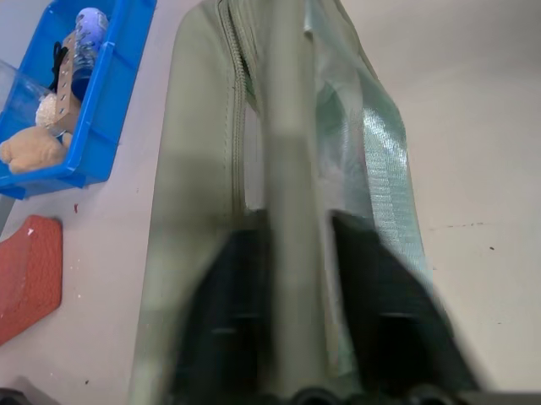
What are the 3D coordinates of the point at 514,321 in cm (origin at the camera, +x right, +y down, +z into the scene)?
(13.1, 6.3, 17.6)

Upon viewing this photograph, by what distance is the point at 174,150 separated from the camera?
118mm

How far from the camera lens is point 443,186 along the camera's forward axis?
218mm

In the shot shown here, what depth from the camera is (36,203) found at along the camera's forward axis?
0.472 m

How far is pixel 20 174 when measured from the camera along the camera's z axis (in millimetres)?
400

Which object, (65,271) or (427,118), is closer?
(427,118)

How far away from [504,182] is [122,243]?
0.344 m

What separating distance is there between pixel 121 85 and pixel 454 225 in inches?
16.40

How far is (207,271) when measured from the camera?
78mm

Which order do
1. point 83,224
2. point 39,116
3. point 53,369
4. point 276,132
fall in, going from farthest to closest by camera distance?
point 39,116
point 83,224
point 53,369
point 276,132

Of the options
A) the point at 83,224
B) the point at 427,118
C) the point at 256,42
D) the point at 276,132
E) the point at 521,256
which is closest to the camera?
the point at 276,132

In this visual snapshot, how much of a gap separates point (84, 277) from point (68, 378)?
10.1 centimetres

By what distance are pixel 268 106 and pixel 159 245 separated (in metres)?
0.058

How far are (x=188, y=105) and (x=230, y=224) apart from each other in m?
0.049

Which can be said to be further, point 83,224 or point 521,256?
point 83,224

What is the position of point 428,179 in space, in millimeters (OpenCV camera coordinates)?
(107, -17, 223)

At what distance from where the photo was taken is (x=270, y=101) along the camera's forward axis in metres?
0.104

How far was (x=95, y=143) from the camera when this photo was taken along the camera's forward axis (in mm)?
389

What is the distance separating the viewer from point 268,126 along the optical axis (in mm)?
100

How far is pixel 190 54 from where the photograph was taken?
0.423 feet

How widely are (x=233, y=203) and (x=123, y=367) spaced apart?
26.7 cm

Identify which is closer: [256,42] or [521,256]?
[256,42]

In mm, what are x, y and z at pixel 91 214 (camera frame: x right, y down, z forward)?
(-216, 13, 402)
